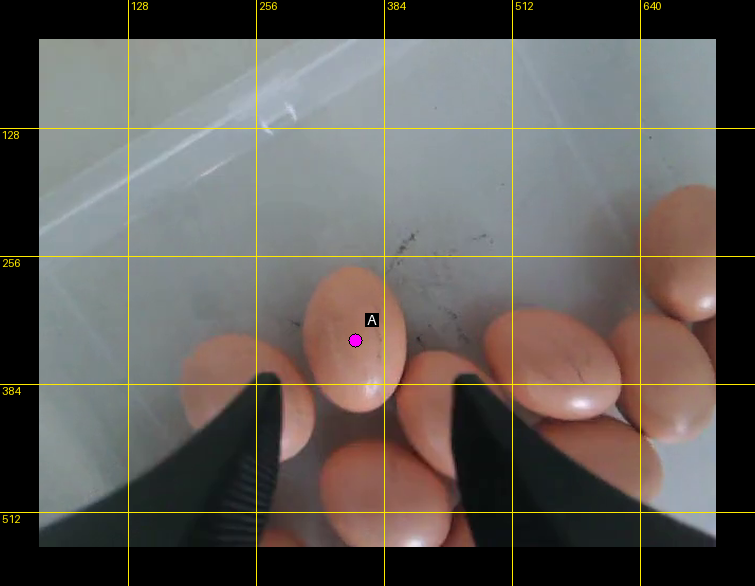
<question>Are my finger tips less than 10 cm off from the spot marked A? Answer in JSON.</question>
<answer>{"estimate": true}</answer>
